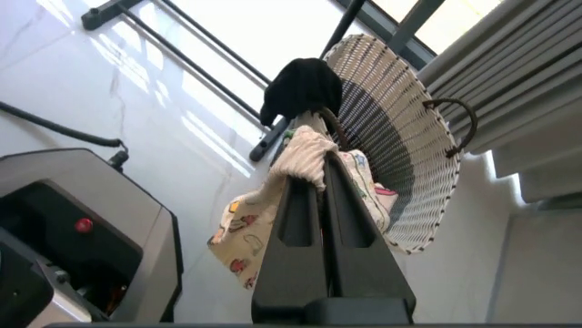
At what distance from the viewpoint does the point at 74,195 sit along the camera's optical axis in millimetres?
593

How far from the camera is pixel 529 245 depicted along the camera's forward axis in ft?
4.04

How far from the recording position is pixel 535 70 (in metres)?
0.93

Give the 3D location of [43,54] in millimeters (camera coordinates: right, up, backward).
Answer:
(-732, 327, -858)

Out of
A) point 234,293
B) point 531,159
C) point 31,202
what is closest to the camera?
point 31,202

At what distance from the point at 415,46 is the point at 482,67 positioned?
1.278 ft

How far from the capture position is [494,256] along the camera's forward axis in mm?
1284

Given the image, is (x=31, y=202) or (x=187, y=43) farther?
(x=187, y=43)

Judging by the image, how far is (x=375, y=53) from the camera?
0.84 meters

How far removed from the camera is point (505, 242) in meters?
1.32

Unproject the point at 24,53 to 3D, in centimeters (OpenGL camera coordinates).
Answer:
(-77.4, 32.4, -84.1)

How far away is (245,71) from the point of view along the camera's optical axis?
1.05 m

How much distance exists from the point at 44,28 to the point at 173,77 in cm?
39.9

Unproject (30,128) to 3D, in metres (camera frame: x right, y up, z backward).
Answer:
(-0.697, 0.098, -0.776)

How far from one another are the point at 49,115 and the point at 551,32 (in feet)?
4.83

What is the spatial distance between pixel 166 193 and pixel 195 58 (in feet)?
1.57

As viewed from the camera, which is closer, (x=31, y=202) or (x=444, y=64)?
(x=31, y=202)

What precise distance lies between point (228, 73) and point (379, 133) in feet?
1.82

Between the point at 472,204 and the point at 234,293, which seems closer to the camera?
the point at 234,293

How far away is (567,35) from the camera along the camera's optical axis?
0.84 meters

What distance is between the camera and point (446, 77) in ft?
3.64

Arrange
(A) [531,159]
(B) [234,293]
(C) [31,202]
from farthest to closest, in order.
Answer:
1. (A) [531,159]
2. (B) [234,293]
3. (C) [31,202]

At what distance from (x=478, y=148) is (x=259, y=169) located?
96.5 cm
